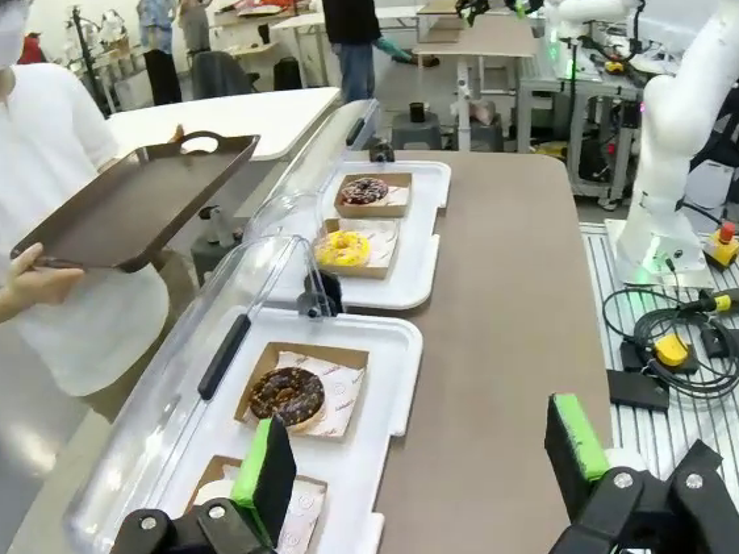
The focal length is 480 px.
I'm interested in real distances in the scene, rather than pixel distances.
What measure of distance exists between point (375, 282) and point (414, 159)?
443 mm

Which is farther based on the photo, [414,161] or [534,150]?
[534,150]

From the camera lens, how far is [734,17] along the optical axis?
1.749 feet

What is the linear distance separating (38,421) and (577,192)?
2.857m

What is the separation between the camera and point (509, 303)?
69.2cm

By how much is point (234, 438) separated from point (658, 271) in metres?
0.870

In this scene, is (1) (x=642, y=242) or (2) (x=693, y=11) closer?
(1) (x=642, y=242)

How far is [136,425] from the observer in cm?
38.0

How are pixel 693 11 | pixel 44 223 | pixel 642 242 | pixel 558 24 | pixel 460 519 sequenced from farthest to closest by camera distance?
pixel 558 24, pixel 693 11, pixel 642 242, pixel 44 223, pixel 460 519

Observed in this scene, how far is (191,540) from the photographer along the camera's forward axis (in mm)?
90

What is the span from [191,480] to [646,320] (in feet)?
2.655

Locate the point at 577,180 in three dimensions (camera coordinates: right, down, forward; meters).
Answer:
(1.122, -0.518, 2.368)

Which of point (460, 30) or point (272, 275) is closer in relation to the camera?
point (272, 275)

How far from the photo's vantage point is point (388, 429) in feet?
1.714

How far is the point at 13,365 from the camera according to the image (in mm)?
1894

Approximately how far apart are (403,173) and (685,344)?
25.57 inches

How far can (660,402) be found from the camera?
65.9 centimetres

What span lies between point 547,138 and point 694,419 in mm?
2456

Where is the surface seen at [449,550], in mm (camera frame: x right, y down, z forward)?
(80, 280, 427)

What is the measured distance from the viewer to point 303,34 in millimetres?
3371

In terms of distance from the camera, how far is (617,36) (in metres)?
2.338

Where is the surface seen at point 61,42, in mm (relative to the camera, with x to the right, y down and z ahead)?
(-2918, -2202, 3441)

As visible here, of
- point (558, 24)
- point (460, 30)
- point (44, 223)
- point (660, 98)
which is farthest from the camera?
point (460, 30)
